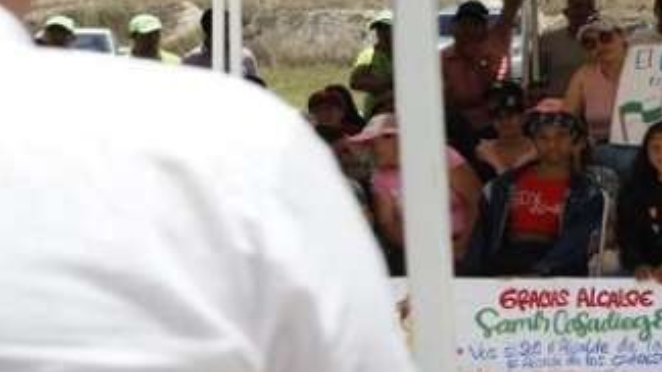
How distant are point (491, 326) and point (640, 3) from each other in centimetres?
4504

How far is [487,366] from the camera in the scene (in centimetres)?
920

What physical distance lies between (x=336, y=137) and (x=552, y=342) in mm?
2487

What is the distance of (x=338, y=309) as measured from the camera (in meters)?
1.37

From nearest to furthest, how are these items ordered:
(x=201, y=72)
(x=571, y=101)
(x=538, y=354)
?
(x=201, y=72)
(x=538, y=354)
(x=571, y=101)

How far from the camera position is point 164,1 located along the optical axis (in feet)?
169

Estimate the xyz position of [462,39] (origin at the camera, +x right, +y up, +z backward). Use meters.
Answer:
(0.73, 0.81, -12.50)

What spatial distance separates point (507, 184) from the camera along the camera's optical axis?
379 inches

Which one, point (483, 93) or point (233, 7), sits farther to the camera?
point (483, 93)

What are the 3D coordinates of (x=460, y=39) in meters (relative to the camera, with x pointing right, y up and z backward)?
(0.71, 0.80, -12.48)

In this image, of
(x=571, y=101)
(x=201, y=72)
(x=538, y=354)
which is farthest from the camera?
(x=571, y=101)

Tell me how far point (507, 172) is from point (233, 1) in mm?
1395

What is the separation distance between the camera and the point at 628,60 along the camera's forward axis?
34.0 ft

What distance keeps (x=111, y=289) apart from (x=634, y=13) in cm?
4898

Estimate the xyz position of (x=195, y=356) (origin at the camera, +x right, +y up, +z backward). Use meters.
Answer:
(-0.08, -0.10, -1.34)

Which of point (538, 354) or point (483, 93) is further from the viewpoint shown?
point (483, 93)

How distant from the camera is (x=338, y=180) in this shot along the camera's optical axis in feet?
4.70

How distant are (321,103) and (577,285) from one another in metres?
2.79

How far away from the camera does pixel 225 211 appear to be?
4.44 feet

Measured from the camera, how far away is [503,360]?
9.20 m

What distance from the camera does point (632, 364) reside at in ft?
30.2

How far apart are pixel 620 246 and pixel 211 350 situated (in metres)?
8.21
